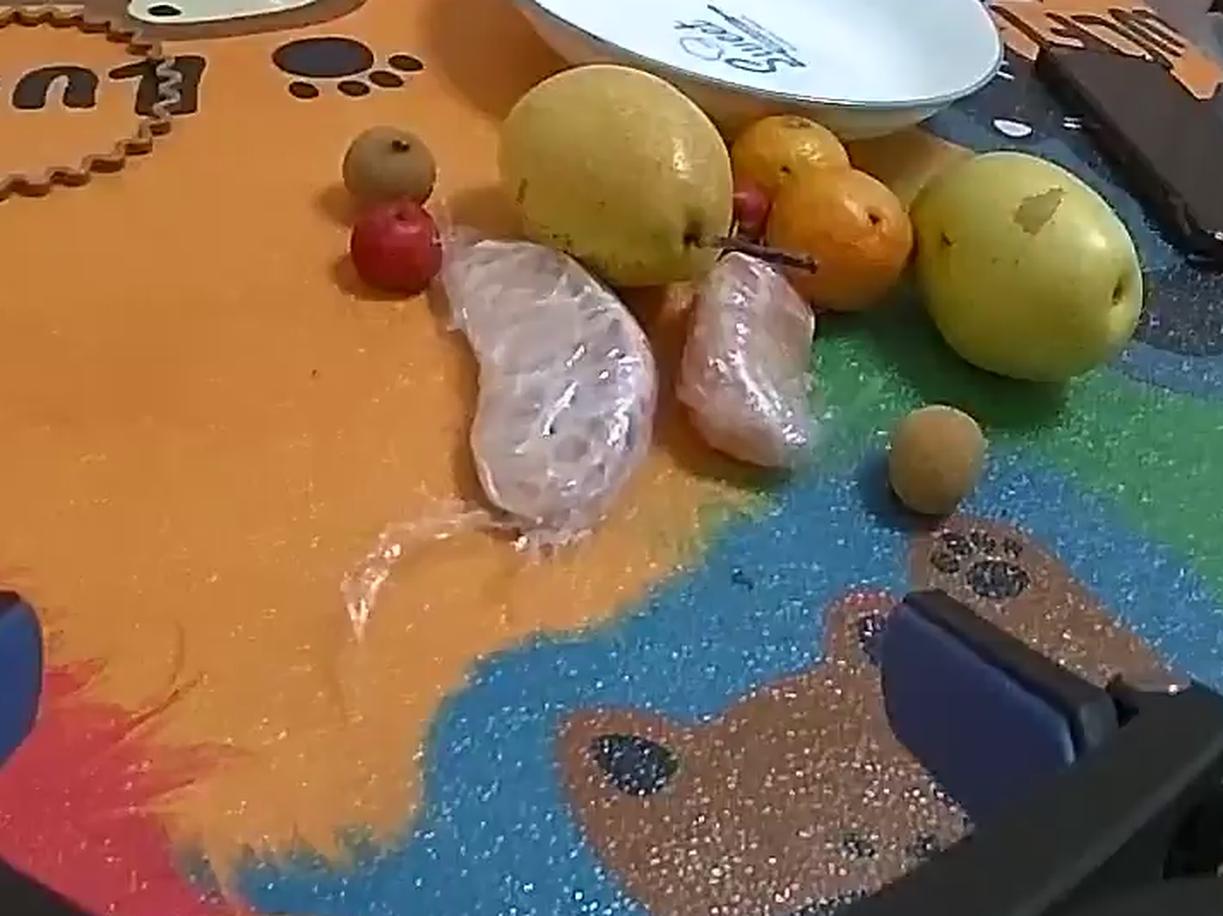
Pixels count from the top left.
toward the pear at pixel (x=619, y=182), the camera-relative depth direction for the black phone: closer
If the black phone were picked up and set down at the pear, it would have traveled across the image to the left.
